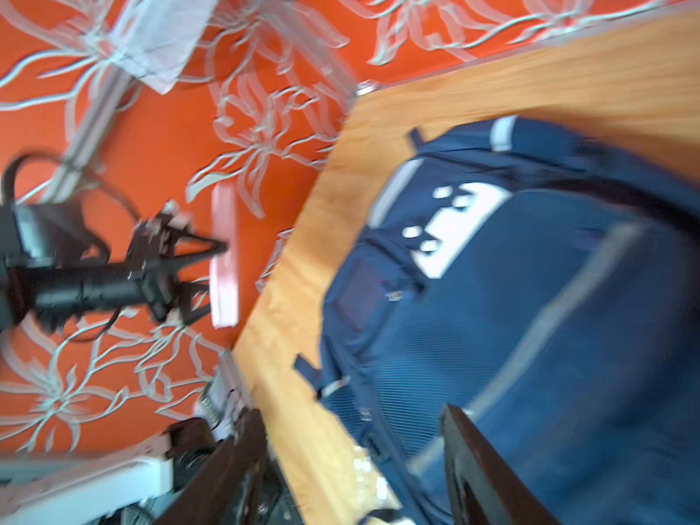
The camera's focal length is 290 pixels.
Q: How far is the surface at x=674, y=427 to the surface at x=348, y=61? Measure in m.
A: 0.803 m
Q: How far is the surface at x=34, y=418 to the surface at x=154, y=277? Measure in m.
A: 0.576 m
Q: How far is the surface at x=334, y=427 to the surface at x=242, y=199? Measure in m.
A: 0.527 m
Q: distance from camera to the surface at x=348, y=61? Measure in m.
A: 0.714 m
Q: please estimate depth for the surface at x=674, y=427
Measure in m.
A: 0.148 m
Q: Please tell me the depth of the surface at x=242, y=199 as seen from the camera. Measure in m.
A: 0.724 m
